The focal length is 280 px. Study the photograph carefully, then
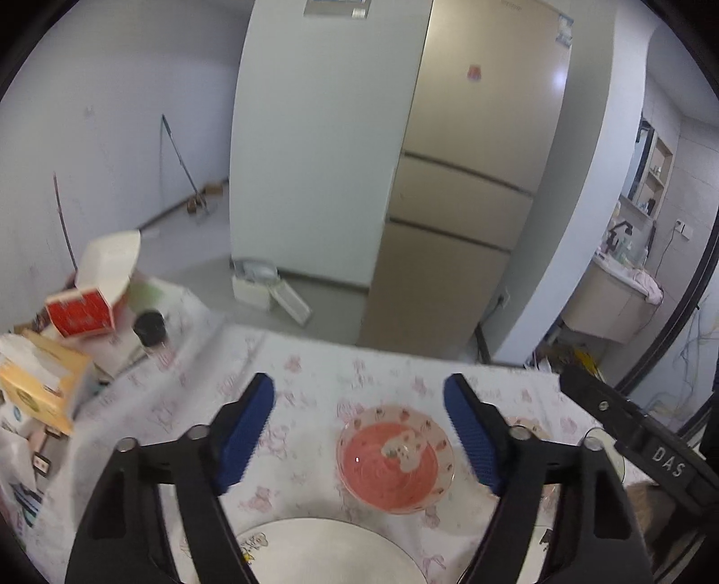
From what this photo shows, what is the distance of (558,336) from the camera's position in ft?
5.821

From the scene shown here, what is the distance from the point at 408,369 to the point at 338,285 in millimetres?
1429

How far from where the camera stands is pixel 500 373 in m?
0.440

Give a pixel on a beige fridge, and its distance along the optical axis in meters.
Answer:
[467, 180], 0.825 meters

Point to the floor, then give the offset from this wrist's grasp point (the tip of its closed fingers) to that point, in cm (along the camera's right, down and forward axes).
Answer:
[333, 309], offset (-15.2, 0.3, 148.6)

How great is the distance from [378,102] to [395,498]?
1.462 m

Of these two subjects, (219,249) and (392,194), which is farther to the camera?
(219,249)

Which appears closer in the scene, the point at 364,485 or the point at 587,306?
the point at 364,485

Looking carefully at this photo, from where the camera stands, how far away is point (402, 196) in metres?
0.898

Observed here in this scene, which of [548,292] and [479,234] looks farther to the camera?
[548,292]

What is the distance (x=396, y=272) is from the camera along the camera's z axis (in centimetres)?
108.3

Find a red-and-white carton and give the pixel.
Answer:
(85, 310)

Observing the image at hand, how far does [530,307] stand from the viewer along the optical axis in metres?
1.176

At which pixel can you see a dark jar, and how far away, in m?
[150,328], 0.252 m

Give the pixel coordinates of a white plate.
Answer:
(332, 553)

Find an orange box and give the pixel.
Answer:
(37, 385)

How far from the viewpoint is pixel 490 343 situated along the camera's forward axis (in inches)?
58.12

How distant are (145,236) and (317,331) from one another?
6.320ft

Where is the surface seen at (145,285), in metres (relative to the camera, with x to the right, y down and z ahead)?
(-0.366, -0.030, 0.368)

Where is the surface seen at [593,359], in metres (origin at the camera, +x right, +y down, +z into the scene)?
(1.953, 0.471, 1.659)

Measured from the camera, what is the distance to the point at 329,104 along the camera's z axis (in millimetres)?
1117

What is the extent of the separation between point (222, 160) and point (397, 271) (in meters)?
2.963

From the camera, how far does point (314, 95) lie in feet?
3.578
